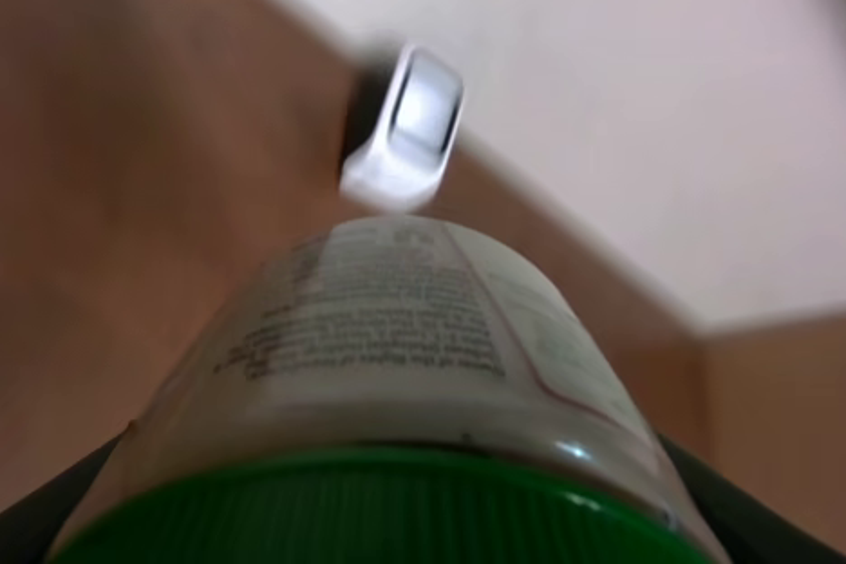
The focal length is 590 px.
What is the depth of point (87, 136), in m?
0.406
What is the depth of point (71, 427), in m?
0.354
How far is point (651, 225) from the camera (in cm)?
77.5
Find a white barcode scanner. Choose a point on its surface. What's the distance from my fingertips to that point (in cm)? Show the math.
Where the fingertips would meet: pixel (375, 446), depth ≈ 9.5 cm
White barcode scanner: pixel (409, 91), depth ≈ 52.5 cm
Ahead = object depth - fingertip depth = 52.5 - 9.5 = 43.0 cm
Right of the fingertips ≈ 2.6 cm
Down from the fingertips ≈ -16.6 cm
Total distance = √(ahead² + right² + down²) = √(43.0² + 2.6² + (-16.6)²) = 46.2 cm
